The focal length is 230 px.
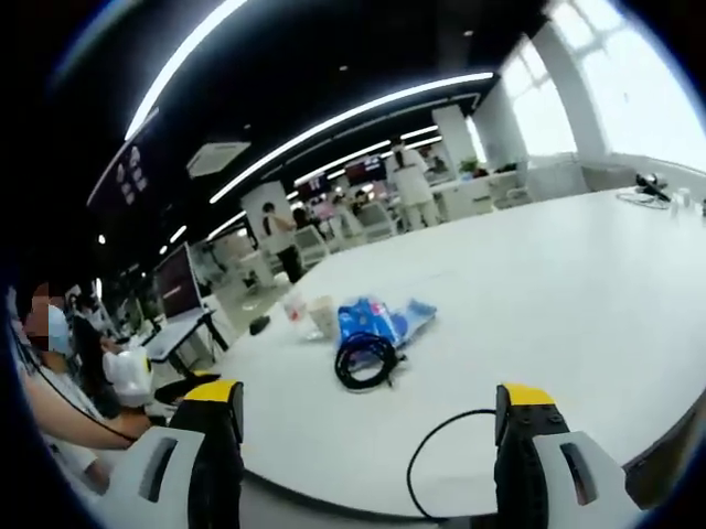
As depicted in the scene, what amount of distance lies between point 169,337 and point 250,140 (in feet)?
11.33

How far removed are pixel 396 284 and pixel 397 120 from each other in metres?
5.77

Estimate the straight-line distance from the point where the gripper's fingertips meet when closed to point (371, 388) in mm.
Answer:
256

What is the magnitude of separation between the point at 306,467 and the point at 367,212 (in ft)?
9.15

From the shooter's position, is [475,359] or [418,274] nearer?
[475,359]

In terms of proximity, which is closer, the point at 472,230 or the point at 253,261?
the point at 472,230

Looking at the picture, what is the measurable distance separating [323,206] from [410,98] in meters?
3.21

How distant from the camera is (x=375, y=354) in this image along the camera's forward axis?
396mm

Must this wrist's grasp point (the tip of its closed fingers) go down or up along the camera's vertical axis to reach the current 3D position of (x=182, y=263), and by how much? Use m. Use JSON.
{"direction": "up", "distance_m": 0.094}

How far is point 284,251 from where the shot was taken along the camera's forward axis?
3.34 m

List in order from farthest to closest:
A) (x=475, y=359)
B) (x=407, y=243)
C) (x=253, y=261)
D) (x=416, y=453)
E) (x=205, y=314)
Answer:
(x=253, y=261) → (x=407, y=243) → (x=205, y=314) → (x=475, y=359) → (x=416, y=453)

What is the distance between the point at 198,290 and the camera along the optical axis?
62.5 cm

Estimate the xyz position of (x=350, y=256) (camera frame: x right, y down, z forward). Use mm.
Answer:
(-74, -99, 1208)

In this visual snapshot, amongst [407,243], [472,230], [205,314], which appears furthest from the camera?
[407,243]

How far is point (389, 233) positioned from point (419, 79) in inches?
120.46

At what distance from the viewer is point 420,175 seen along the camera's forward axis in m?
2.62

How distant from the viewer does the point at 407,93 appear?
3255mm

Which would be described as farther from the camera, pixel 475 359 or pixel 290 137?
pixel 290 137

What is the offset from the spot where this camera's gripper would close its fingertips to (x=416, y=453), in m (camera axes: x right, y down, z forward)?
(0.051, 0.159, 0.088)

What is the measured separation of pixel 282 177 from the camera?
5313 millimetres

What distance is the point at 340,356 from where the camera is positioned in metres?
0.41

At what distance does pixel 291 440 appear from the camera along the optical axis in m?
0.28

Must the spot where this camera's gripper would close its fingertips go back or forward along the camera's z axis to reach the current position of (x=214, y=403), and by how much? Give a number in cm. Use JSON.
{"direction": "back", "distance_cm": 5.5}

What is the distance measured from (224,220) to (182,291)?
520.0 cm

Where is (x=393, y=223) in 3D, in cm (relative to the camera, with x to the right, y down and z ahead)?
(35.9, -65.4, 286.0)

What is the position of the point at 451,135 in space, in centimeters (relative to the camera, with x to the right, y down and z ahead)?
(217.8, -351.7, 478.3)

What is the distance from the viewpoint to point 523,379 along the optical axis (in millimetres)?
242
